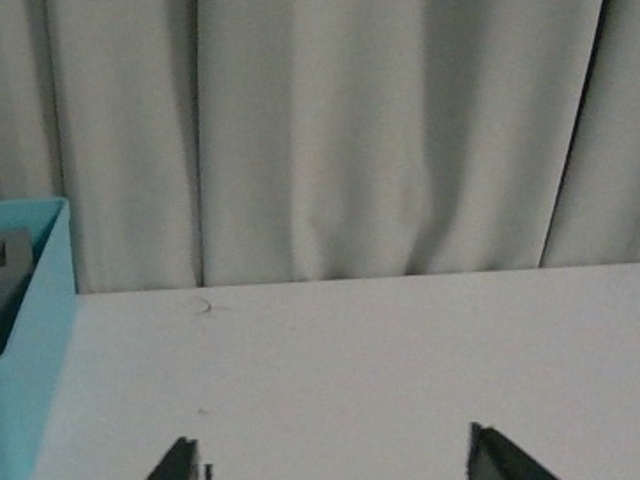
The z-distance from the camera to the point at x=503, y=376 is 55.4 cm.
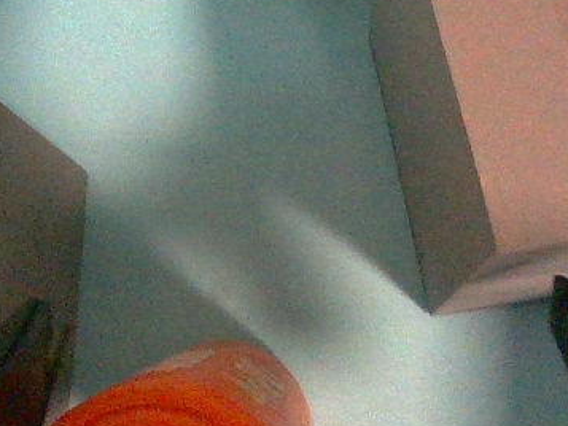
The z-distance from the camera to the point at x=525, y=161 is 10.4 cm.
